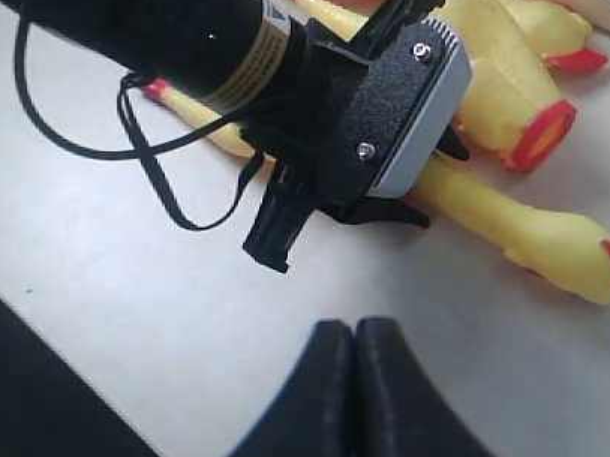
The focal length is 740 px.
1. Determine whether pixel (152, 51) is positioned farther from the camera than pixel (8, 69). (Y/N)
N
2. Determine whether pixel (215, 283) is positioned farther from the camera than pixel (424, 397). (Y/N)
Y
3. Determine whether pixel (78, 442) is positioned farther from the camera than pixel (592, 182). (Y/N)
Y
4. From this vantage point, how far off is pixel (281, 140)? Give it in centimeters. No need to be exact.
31 centimeters.
